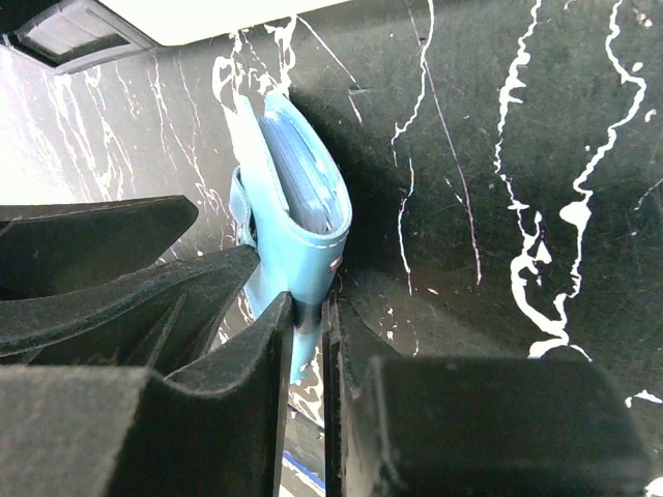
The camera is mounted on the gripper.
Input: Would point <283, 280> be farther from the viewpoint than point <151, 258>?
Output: Nope
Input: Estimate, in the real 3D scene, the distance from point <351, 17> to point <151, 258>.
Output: 5.3 inches
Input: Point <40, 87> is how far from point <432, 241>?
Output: 14.0 inches
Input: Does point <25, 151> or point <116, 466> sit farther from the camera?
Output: Point <25, 151>
